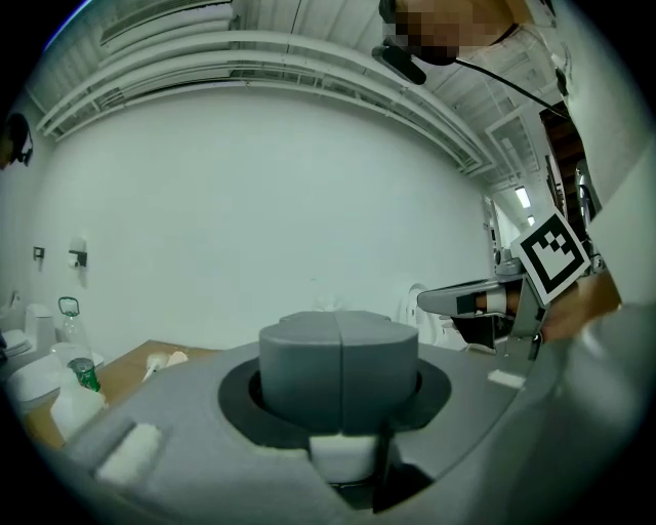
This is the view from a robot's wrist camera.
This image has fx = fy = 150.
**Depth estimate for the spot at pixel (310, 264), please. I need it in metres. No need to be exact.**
0.83

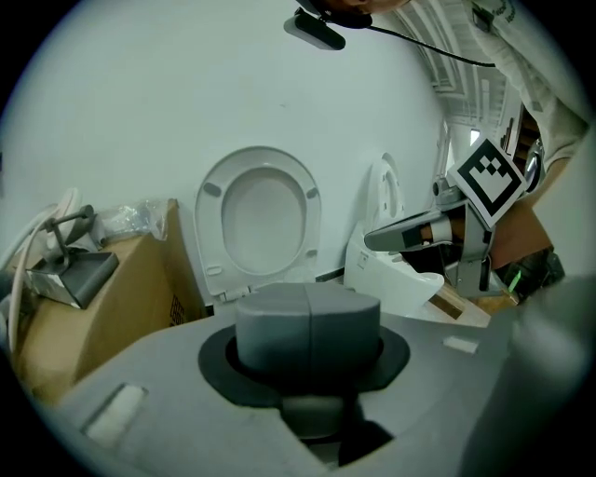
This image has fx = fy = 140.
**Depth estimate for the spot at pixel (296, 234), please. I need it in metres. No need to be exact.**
0.43

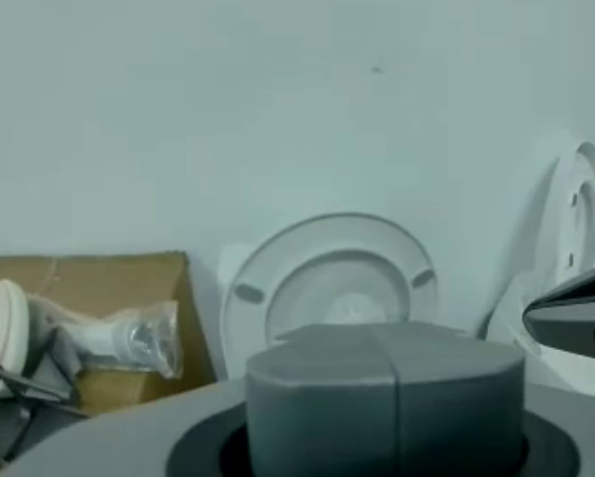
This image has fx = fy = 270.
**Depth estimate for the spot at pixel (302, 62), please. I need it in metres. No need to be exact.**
0.46

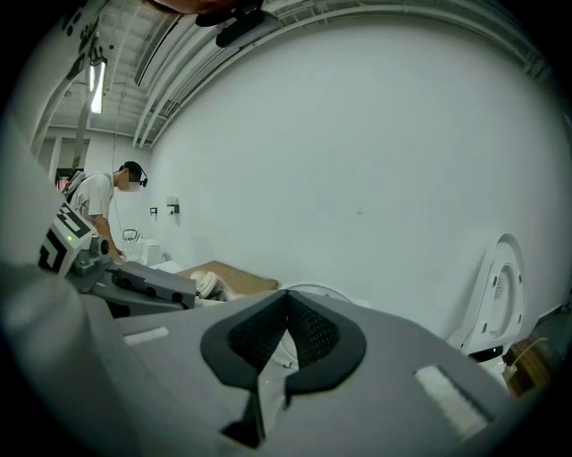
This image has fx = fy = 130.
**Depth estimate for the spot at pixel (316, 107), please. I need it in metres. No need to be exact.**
0.52

